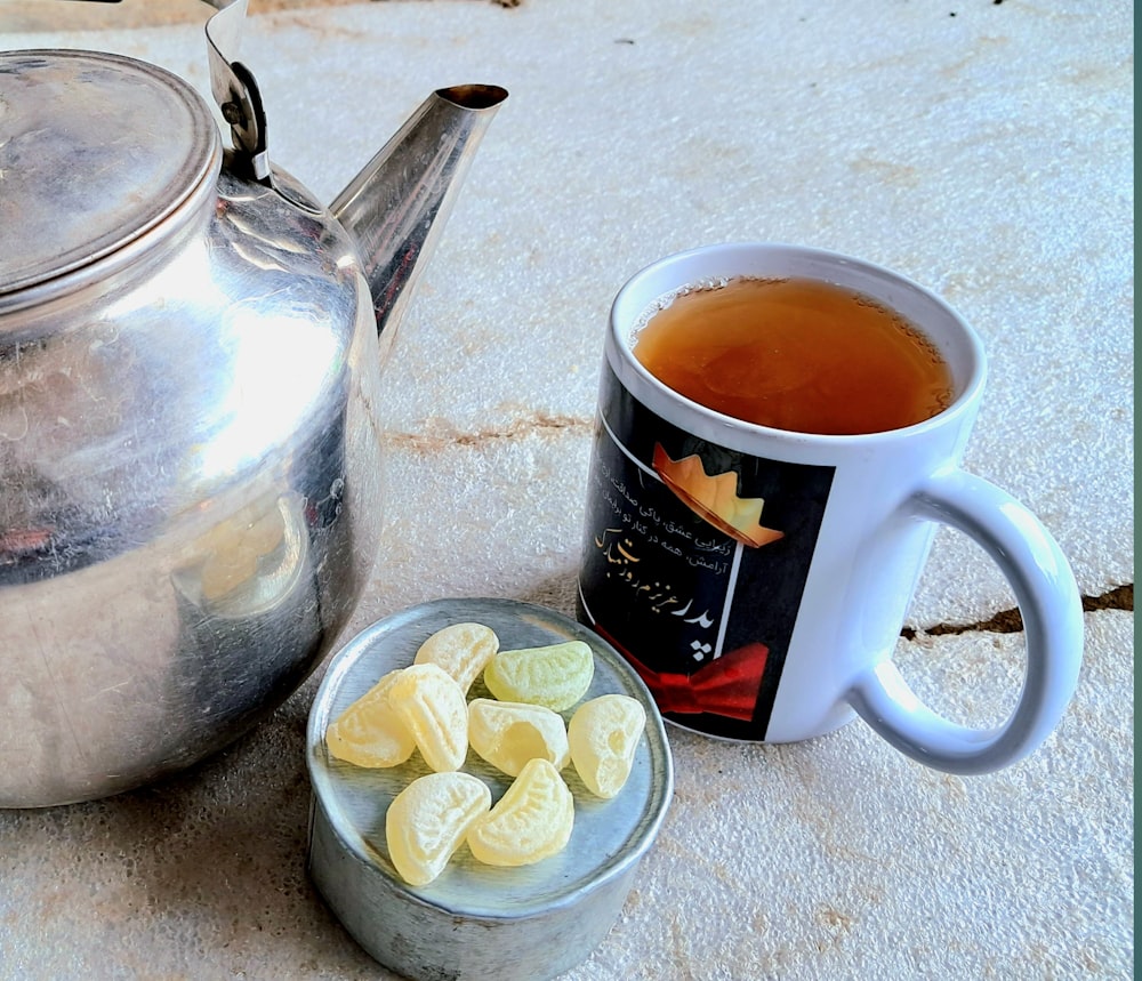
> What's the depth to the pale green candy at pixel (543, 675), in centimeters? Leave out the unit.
40.1
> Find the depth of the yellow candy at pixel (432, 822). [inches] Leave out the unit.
14.4
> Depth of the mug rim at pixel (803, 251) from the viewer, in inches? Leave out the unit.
17.0
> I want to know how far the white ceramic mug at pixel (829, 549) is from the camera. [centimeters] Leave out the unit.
39.3
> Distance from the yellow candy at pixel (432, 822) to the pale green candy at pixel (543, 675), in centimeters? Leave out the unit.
4.8
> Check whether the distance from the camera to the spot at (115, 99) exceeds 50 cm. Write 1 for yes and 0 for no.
0
